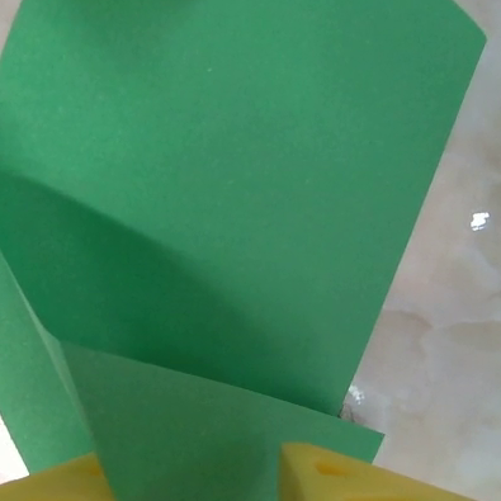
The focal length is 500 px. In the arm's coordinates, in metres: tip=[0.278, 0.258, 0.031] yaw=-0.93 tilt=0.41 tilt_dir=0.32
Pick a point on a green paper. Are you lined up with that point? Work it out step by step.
Green paper: pixel (203, 161)
Going straight down, the gripper lands at: (214, 466)
Offset right in the image ≈ 0.000 m
Offset up in the image ≈ 0.059 m
Image right, in the arm's axes = (cos(yaw), sin(yaw)) = (cos(-0.93), sin(-0.93)) = (0.598, -0.802)
Image up, in the arm's axes = (-sin(yaw), cos(yaw)) = (0.802, 0.598)
Move = offset right · image right + offset up · image up = 0.000 · (0.598, -0.802) + 0.059 · (0.802, 0.598) = (0.047, 0.035) m
Goal = tip + move = (0.278, 0.258) + (0.047, 0.035) = (0.325, 0.293) m
Distance to move = √(0.047² + 0.035²) = 0.059 m
Lined up (within 0.02 m)? 0.059 ≥ 0.02, so no
